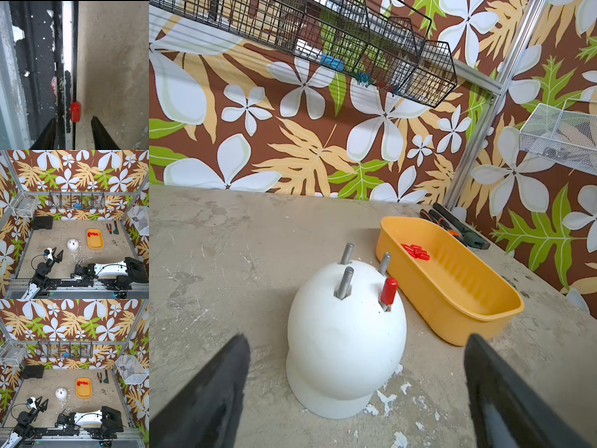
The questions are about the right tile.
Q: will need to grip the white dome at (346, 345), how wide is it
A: 109 mm.
